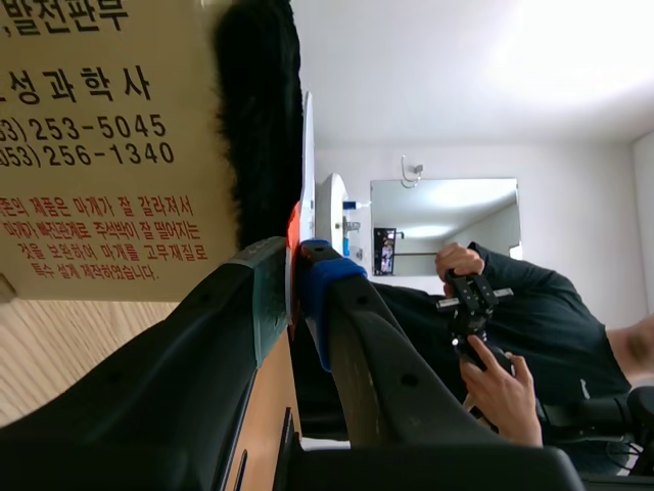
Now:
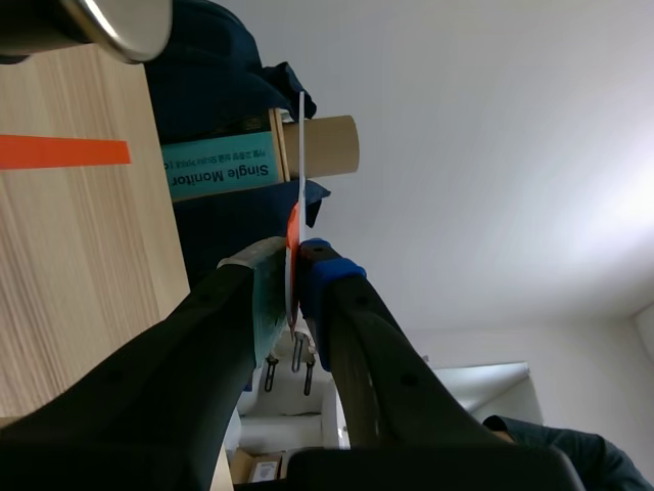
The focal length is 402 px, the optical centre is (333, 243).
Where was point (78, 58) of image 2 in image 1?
out of view
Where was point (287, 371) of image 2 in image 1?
hidden
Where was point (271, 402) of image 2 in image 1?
hidden
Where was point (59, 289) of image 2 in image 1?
out of view
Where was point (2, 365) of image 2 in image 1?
out of view
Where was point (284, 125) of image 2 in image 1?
out of view
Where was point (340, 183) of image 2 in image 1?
out of view
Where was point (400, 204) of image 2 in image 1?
out of view
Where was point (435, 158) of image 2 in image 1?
out of view
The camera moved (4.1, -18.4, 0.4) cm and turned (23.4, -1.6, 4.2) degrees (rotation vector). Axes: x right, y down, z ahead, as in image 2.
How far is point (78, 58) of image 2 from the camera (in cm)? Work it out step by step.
Same point in image 1: out of view, so can't triangulate
Depth by eye ≈ 29.5 cm
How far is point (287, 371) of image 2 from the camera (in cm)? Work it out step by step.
Same point in image 1: hidden, so can't triangulate
Depth by eye ≈ 245.8 cm
